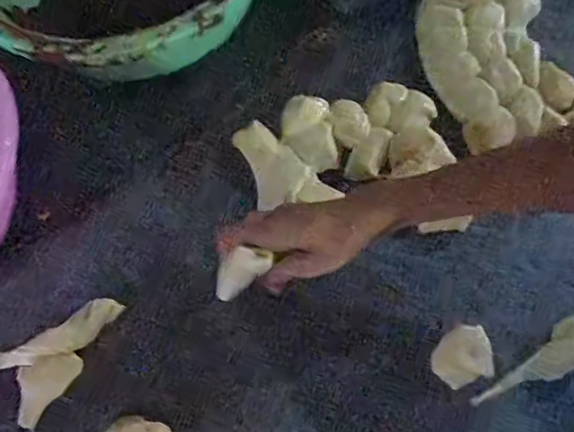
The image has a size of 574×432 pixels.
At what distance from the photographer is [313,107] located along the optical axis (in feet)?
1.981

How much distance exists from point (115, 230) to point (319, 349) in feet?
0.782

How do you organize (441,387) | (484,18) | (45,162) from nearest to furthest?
(441,387) < (45,162) < (484,18)

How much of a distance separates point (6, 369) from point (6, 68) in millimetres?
287

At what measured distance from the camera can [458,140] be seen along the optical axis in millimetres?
571

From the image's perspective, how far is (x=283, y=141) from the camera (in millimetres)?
598

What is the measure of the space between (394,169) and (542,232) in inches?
6.00

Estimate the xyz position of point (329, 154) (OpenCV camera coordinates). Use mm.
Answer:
(45, -65, 588)

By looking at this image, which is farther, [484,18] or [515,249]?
[484,18]

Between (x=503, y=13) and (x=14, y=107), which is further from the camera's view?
(x=503, y=13)

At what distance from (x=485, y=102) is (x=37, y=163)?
46.5 centimetres

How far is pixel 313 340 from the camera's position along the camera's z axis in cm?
52.3

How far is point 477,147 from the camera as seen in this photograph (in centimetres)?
56.7

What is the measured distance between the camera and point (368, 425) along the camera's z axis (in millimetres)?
493

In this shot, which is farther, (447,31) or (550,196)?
(447,31)

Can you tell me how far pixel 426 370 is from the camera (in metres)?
0.504

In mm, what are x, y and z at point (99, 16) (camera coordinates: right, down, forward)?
(-252, -269, 748)

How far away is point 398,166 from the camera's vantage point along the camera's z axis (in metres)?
0.568

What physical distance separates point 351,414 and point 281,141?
0.935 feet

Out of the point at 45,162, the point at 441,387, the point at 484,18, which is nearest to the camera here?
the point at 441,387

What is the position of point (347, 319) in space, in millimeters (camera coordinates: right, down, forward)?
(57, 98, 524)

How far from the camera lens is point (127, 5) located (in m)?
0.772

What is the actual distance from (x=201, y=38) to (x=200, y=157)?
0.124 m
